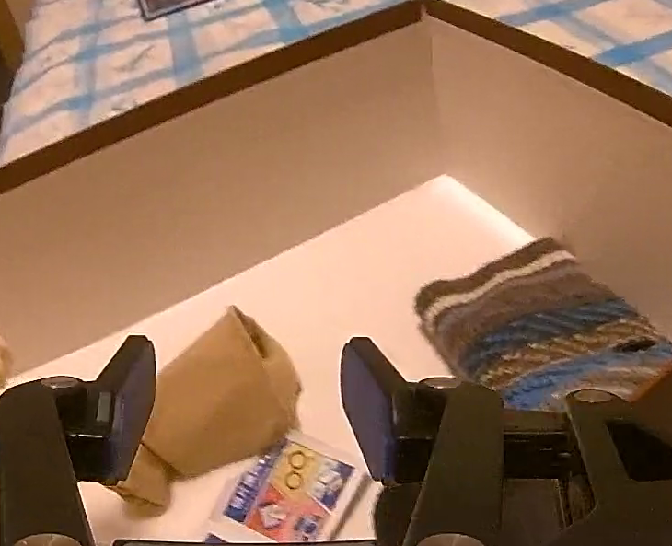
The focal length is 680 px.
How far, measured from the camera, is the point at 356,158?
38.6 cm

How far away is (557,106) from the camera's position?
0.299 metres

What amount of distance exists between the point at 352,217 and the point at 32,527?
0.353 metres

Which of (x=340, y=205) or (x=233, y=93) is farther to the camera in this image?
(x=340, y=205)

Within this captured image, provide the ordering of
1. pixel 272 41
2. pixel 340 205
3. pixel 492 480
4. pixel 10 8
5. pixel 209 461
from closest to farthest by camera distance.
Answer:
pixel 492 480, pixel 209 461, pixel 340 205, pixel 272 41, pixel 10 8

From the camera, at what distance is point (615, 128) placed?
270 mm

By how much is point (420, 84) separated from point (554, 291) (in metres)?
0.145

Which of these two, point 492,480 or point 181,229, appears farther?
point 181,229

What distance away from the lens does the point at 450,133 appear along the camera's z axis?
396mm

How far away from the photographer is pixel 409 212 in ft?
1.325

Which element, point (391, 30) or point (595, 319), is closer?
point (595, 319)

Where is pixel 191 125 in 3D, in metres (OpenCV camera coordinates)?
(-0.070, -0.071, 0.325)

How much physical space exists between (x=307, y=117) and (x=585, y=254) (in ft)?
0.525

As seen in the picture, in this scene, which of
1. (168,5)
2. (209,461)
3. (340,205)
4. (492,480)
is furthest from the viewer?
(168,5)

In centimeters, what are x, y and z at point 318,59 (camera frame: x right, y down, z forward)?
(-0.8, -10.8, 34.0)

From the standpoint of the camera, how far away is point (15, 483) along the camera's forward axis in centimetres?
6.8

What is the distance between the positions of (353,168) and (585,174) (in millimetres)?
137

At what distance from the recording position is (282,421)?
0.290 metres

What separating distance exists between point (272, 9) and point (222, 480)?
57.7cm

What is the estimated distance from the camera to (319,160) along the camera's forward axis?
37.4 cm

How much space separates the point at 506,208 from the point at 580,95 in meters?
0.107

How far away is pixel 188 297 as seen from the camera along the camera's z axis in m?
0.379

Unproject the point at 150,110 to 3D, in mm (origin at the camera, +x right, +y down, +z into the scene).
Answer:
(-87, -76, 311)
